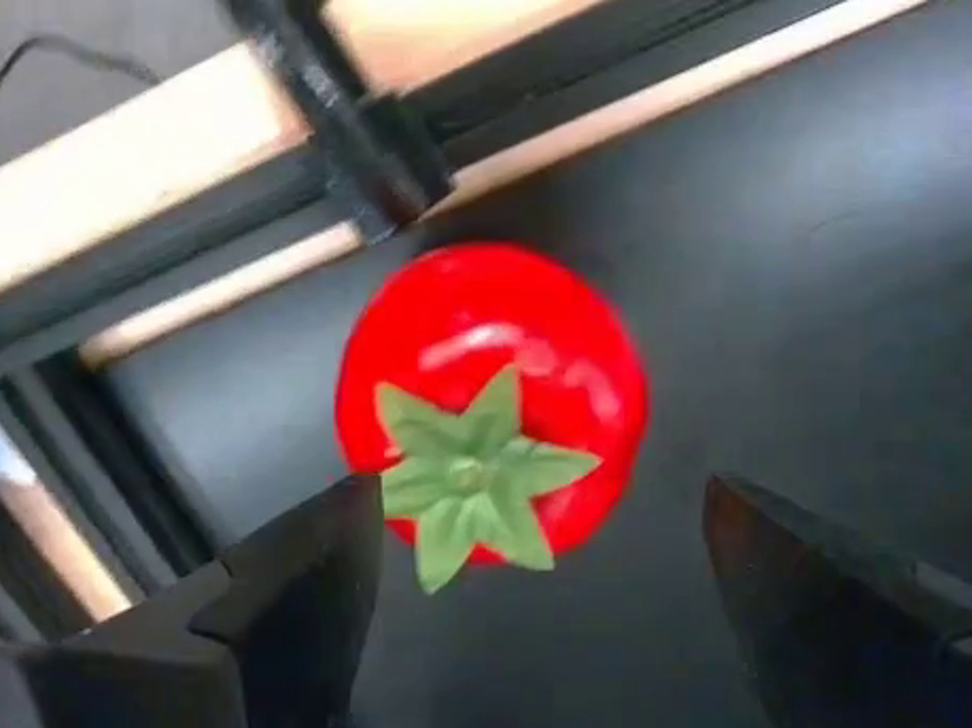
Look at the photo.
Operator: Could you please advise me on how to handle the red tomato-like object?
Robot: Please hold it gently around its round red sides and avoid pulling on the green leaves.
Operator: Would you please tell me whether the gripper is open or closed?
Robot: The gripper is open, with a wide gap between its two fingers.
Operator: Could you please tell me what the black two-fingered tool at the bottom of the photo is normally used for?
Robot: Grasping and picking up objects
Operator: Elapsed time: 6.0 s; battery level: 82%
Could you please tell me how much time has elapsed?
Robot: 6.0 s
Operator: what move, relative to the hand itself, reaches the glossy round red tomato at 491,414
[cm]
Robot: Left by 1.0 centimetres, then up by 1.0 centimetres, then forward by 1.4 centimetres
